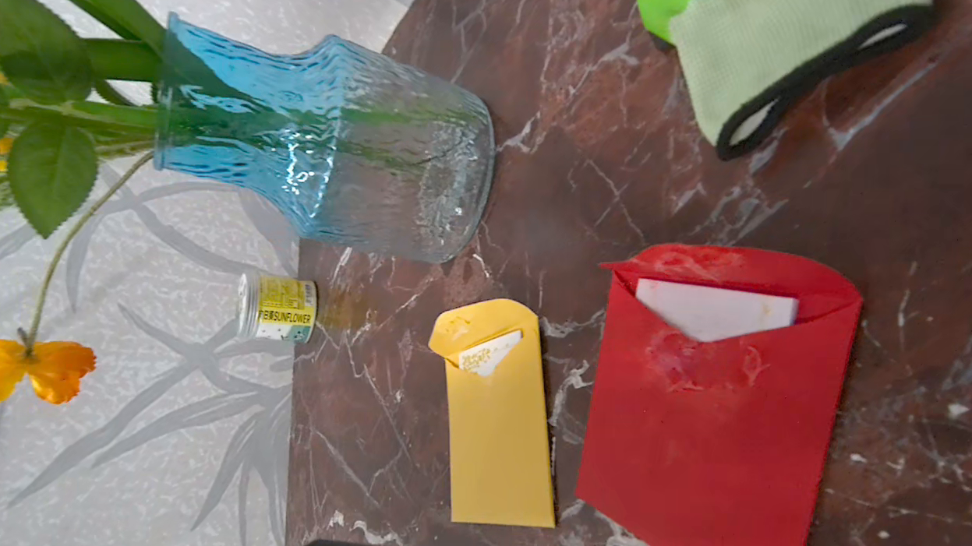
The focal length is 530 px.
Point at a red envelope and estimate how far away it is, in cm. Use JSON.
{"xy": [715, 433], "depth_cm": 20.8}
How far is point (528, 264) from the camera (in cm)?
32.7
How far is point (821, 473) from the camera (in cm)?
17.9
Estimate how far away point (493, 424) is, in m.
0.337
